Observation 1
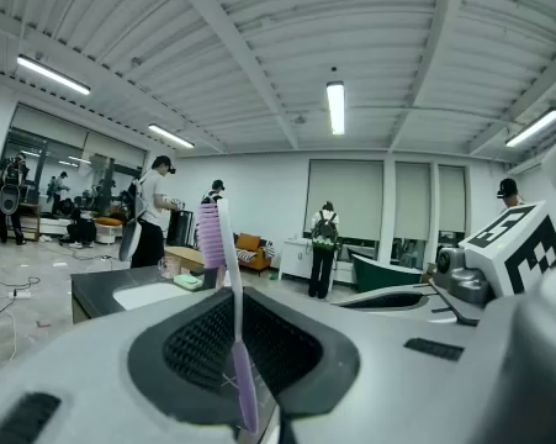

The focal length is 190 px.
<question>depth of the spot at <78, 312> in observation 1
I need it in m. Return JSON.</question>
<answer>{"result_m": 0.41}</answer>
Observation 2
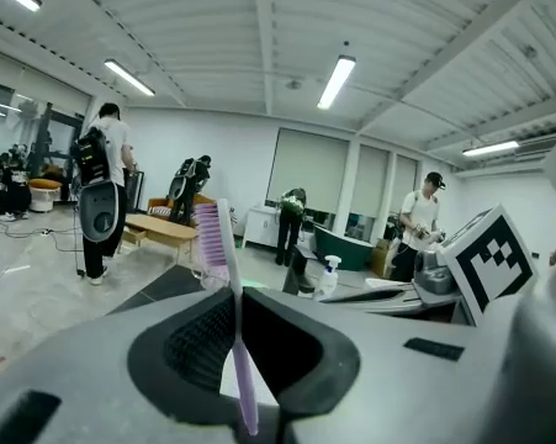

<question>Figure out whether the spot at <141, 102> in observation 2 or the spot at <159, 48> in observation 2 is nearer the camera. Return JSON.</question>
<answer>{"result": "spot at <159, 48> in observation 2"}</answer>
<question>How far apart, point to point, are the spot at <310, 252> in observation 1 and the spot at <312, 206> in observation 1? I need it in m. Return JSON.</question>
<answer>{"result_m": 1.11}</answer>
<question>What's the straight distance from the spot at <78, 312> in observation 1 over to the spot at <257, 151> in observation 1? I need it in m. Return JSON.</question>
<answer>{"result_m": 4.38}</answer>
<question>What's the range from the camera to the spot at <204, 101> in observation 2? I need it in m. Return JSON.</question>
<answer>{"result_m": 3.35}</answer>
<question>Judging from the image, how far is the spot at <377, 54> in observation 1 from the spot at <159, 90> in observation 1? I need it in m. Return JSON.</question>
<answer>{"result_m": 3.05}</answer>
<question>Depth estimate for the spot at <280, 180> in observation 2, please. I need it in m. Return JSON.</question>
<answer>{"result_m": 4.04}</answer>
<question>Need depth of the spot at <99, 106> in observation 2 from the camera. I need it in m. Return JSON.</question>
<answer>{"result_m": 2.49}</answer>
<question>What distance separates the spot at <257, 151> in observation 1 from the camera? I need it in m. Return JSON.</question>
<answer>{"result_m": 4.26}</answer>
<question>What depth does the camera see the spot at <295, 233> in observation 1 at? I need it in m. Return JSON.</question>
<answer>{"result_m": 4.23}</answer>
